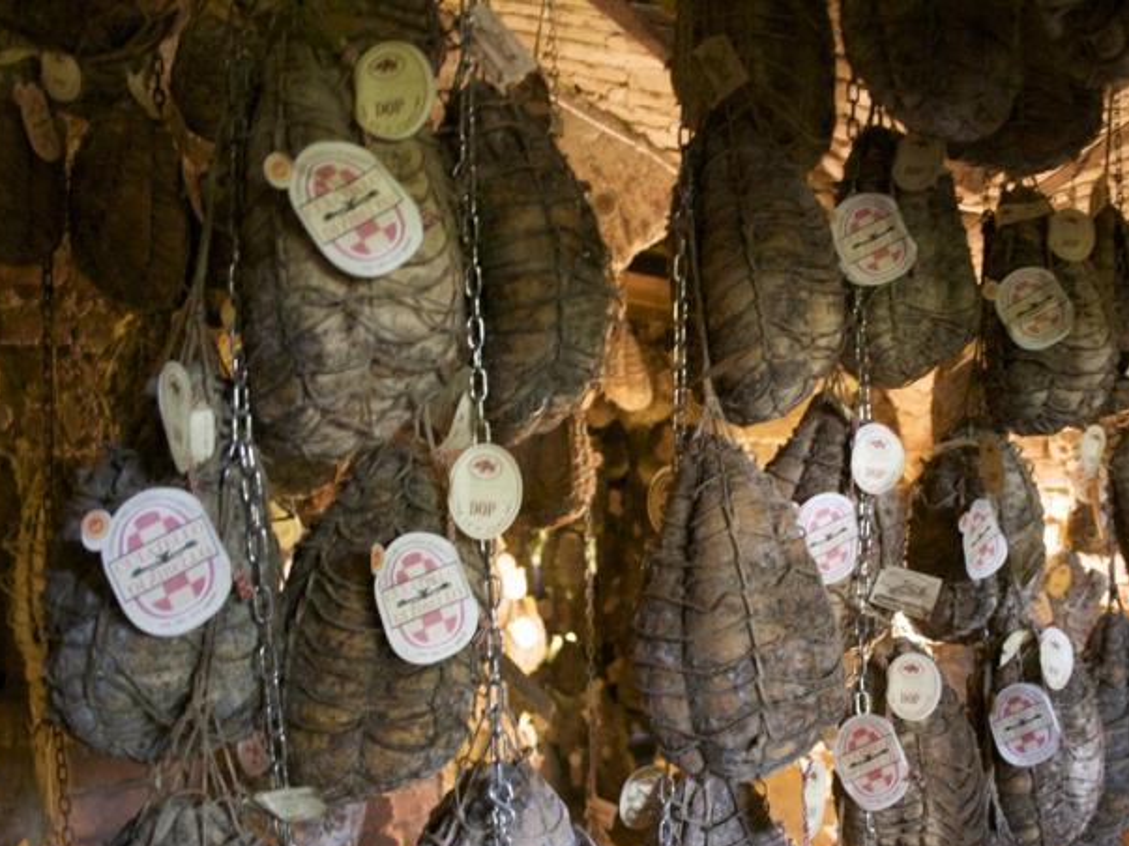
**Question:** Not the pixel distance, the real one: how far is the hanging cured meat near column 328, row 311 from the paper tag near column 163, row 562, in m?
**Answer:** 0.19

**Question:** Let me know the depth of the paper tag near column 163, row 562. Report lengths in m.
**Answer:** 1.09

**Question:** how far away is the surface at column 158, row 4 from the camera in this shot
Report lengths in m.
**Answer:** 1.32

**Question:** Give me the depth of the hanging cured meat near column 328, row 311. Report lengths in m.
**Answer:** 1.10

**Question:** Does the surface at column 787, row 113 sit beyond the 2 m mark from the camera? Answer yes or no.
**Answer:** no

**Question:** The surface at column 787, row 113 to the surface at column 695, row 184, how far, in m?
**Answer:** 0.10

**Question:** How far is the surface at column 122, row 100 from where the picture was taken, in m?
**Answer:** 1.33

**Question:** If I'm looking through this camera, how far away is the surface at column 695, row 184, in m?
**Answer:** 1.34

